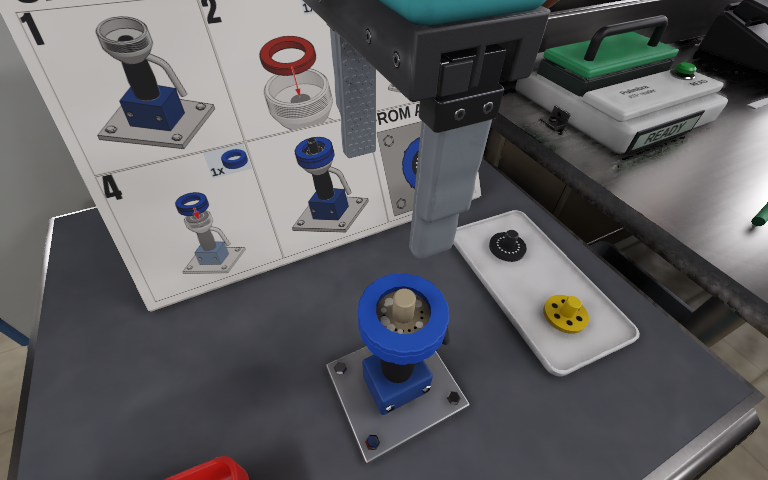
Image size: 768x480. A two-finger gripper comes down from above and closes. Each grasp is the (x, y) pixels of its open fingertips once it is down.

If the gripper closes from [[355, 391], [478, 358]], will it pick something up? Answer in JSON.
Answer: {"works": false, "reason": "slips"}

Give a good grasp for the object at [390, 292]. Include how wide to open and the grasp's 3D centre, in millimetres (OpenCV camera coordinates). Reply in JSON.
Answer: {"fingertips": [[342, 315], [461, 330]], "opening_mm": 81, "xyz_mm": [12, 56, 249]}

